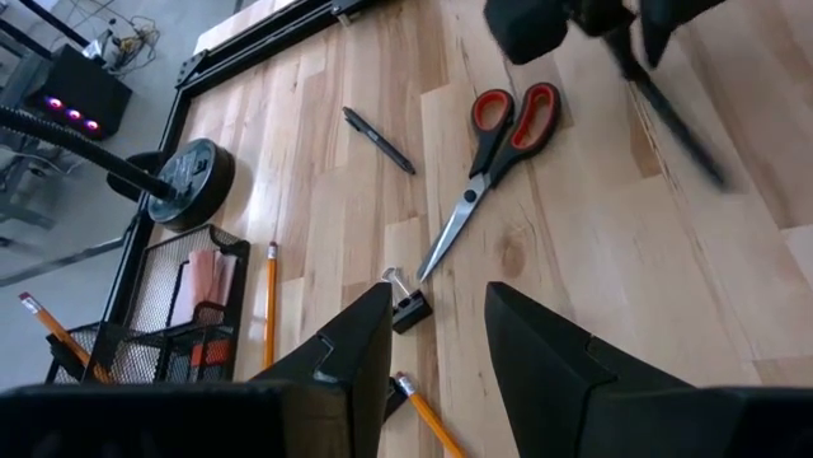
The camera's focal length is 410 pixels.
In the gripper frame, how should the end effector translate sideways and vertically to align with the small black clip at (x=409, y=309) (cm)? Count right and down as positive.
(-1.1, 10.9)

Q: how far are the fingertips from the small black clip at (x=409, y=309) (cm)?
21.2

